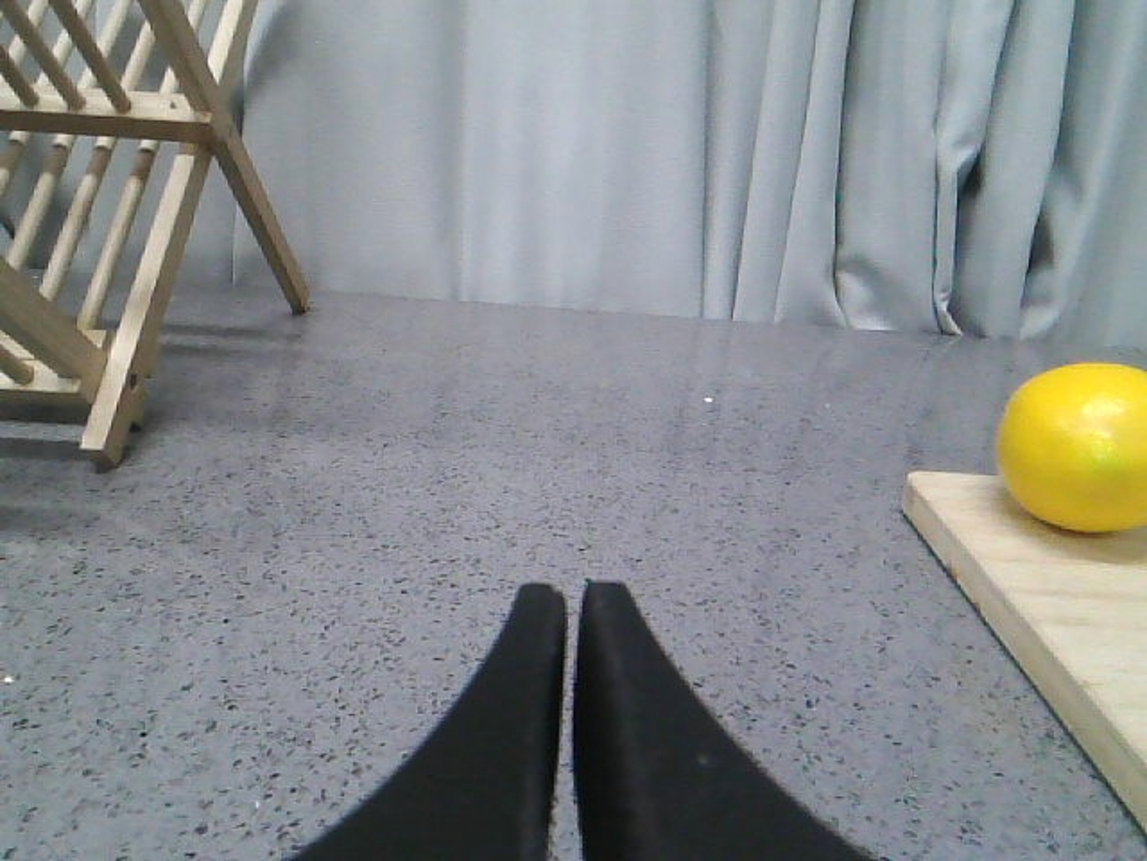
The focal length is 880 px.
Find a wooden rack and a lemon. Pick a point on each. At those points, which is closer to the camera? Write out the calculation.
Wooden rack: pixel (65, 94), depth ≈ 43.1 cm
Lemon: pixel (1072, 426), depth ≈ 31.7 cm
Compare the depths: 31.7 < 43.1
Closer to the camera: lemon
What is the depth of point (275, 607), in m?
0.296
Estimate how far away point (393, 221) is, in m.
0.689
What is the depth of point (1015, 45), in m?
0.629
